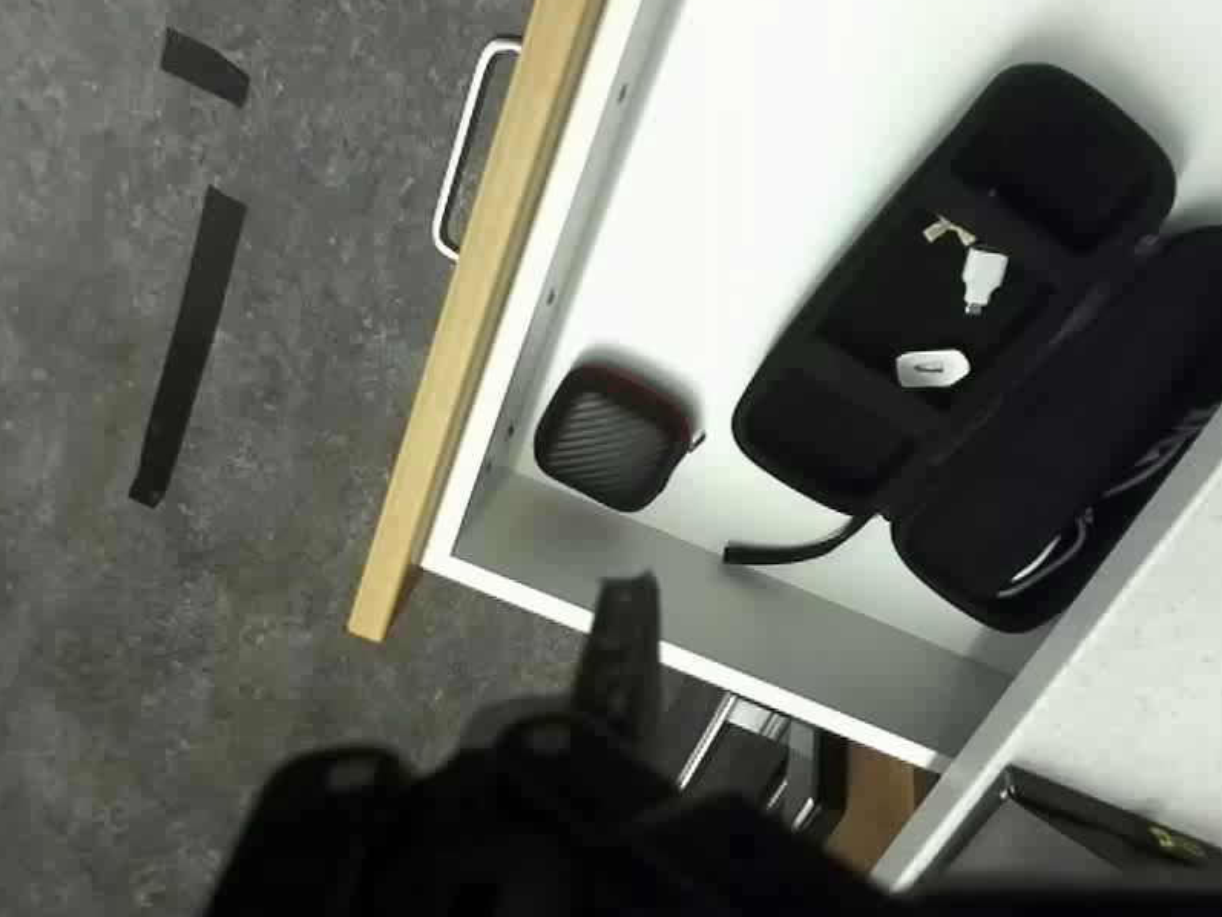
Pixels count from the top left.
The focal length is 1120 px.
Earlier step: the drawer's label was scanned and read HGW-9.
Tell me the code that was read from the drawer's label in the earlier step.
HGW-9
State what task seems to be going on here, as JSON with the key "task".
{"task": "Seemingly reaching toward an open drawer, perhaps to pick up or put away an item"}
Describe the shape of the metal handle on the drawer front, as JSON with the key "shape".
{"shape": "U-shaped bar with rounded corners"}
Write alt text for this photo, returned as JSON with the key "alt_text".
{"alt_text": "View from above of an open white drawer with a wooden front, holding a small black case and a larger open black case with small white items inside, with a dark gripper in the foreground."}
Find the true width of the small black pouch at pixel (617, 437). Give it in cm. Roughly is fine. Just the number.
7
